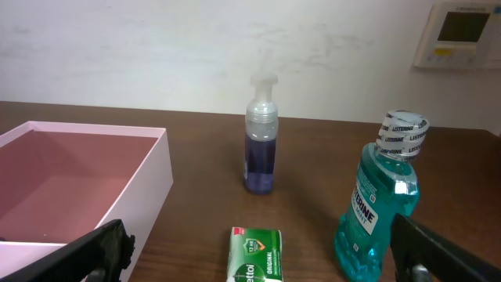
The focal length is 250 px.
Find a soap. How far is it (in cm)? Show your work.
Position in the image: (256, 254)
Edges: (228, 254), (280, 254)
Apparent span = 280 − 228 = 52 px
Physical span ≈ 5.1 cm
Depth = focal length × physical span ÷ apparent span = 250 × 5.1 ÷ 52 = 24.5 cm
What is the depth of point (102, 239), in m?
0.075
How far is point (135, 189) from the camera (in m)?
0.253
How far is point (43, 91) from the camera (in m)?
0.634
